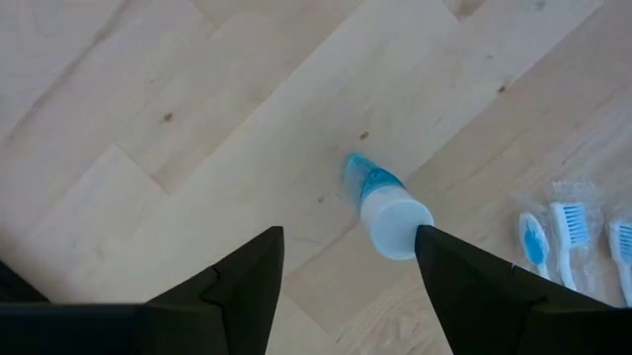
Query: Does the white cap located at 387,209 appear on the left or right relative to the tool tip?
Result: right
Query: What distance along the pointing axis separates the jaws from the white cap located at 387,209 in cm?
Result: 1.5
